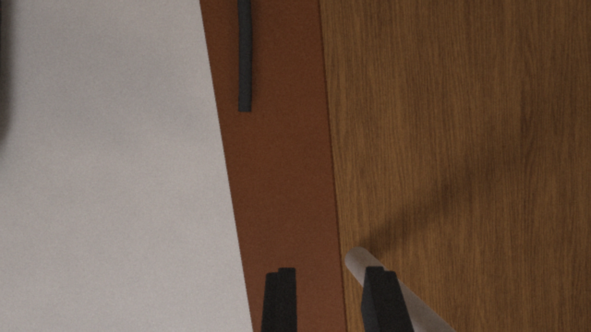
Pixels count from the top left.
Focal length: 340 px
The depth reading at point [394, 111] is 112.0 cm.
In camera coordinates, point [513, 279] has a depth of 126.0 cm.
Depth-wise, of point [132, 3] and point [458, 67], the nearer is point [132, 3].
